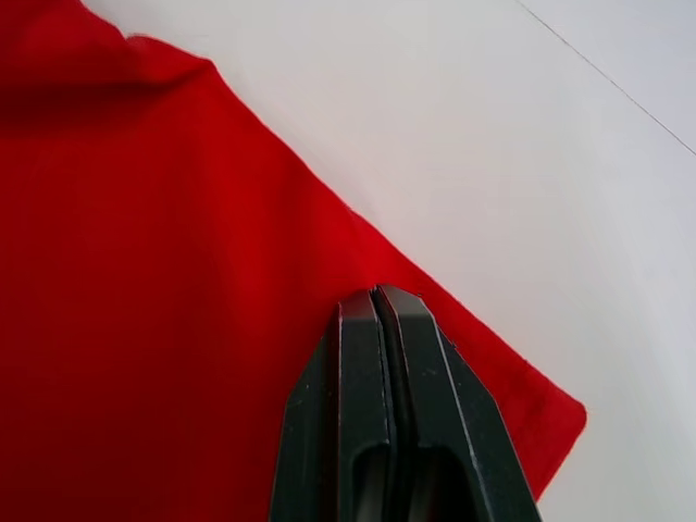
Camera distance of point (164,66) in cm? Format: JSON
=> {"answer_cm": 11.0}
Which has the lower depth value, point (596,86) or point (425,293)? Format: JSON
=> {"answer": "point (425,293)"}
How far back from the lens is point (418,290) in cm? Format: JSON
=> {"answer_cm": 10.5}
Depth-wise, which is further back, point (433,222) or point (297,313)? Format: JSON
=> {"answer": "point (433,222)"}
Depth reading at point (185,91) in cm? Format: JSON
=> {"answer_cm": 11.1}
